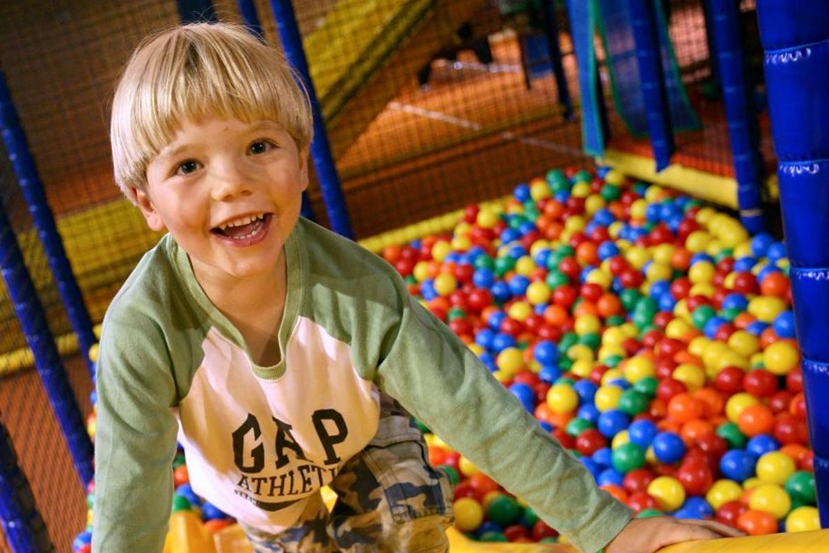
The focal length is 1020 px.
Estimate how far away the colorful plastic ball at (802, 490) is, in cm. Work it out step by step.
Opposite edges: (800, 470), (800, 506)
Actual size ≈ 7.1 cm
Size in pixels = 506 - 470 = 36 px
Distance = focal length · actual size / size in pixels = 1020 · 7.1 / 36 = 201.2 cm
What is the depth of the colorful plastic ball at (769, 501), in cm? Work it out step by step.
Opposite edges: (746, 501), (791, 501)
Actual size ≈ 8.8 cm
Size in pixels = 791 - 746 = 45 px
Distance = focal length · actual size / size in pixels = 1020 · 8.8 / 45 = 199.5 cm
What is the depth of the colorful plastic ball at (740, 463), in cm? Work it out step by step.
Opposite edges: (718, 464), (755, 464)
Actual size ≈ 8.0 cm
Size in pixels = 755 - 718 = 37 px
Distance = focal length · actual size / size in pixels = 1020 · 8.0 / 37 = 220.5 cm
